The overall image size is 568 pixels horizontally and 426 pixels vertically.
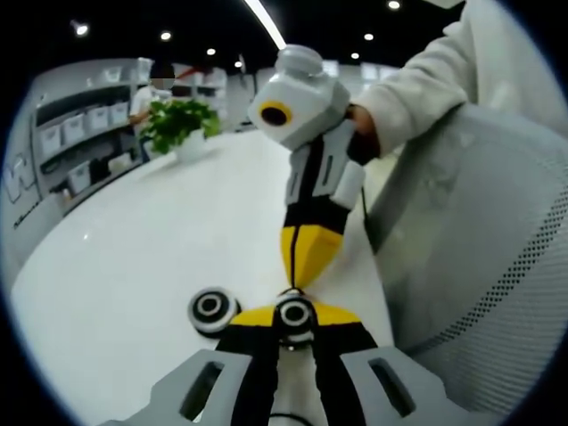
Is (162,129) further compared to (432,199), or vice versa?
(162,129)

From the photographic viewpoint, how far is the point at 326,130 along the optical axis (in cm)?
14.7

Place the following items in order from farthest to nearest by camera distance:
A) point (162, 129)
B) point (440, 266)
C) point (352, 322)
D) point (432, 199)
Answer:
point (162, 129) > point (432, 199) > point (440, 266) > point (352, 322)

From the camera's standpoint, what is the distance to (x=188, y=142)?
67.9 cm

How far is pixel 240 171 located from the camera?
48.8 centimetres

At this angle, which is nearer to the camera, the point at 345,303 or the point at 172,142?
the point at 345,303

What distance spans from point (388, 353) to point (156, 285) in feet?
0.71

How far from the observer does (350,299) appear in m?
0.14

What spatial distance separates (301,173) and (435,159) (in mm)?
152

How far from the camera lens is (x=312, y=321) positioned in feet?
0.34

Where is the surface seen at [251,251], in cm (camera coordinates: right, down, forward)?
(-3.6, 4.4, 21.0)

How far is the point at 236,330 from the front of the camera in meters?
0.07

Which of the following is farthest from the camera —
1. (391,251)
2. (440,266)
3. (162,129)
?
(162,129)

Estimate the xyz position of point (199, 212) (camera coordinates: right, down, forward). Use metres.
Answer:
(-0.146, -0.001, 0.304)

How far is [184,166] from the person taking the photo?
2.166 feet

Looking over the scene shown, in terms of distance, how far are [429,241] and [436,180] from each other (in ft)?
0.21

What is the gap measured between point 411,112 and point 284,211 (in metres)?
0.22

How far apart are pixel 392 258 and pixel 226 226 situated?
219 millimetres

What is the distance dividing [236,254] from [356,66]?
5621mm

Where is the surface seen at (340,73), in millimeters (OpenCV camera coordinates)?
(1444, -3715, 3868)

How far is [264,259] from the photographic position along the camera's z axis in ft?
0.65

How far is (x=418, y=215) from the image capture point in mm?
162

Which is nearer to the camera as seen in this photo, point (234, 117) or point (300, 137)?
point (300, 137)
